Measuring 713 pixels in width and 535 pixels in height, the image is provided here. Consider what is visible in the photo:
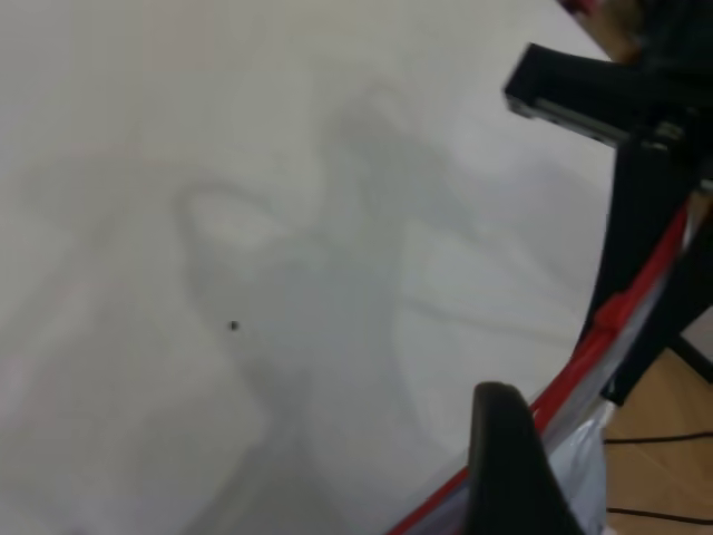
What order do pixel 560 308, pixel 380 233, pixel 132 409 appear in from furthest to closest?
pixel 560 308 > pixel 380 233 > pixel 132 409

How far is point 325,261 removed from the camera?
14.51 inches

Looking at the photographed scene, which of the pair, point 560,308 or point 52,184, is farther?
point 560,308

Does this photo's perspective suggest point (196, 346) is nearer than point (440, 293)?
Yes

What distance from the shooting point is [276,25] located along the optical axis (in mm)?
420

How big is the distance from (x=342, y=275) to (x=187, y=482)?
139mm

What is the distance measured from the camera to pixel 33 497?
24.4 cm

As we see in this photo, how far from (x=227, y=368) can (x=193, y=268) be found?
50 mm

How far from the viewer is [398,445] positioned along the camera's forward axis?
34.8 cm

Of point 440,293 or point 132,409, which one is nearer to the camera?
point 132,409

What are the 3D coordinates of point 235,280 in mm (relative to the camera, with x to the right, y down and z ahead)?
(-62, 2, 329)

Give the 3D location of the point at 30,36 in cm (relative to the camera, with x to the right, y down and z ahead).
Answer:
(-15.3, -11.0, 31.6)

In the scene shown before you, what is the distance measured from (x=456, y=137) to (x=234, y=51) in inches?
6.75

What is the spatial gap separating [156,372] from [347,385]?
0.320 feet

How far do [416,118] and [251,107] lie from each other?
0.132 meters

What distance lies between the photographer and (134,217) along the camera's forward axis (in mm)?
311

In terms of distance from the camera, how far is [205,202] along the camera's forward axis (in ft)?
1.106

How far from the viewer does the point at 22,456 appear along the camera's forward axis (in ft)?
0.810

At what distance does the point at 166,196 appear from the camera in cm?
32.5

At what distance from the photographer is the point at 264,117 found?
38.3 centimetres

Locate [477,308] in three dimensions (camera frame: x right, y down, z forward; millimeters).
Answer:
(71, 20, 427)

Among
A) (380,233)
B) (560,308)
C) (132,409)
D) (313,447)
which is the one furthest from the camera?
(560,308)

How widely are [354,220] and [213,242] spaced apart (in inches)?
3.70
